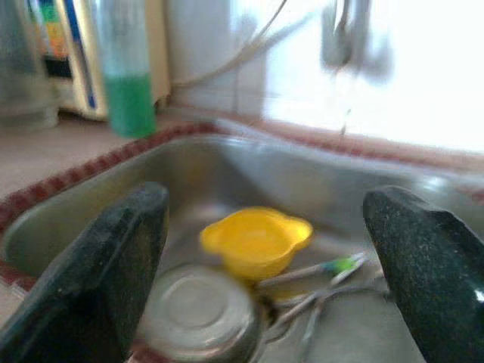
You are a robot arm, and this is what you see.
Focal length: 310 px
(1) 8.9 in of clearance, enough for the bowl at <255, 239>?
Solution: yep
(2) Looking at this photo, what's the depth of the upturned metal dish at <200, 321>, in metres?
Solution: Measured from the camera, the upturned metal dish at <200, 321> is 0.31 m away.
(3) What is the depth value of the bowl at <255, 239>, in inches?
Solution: The range from the camera to the bowl at <255, 239> is 15 in.
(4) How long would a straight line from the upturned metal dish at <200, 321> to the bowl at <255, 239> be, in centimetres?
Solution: The direct distance between the upturned metal dish at <200, 321> and the bowl at <255, 239> works out to 12 cm.
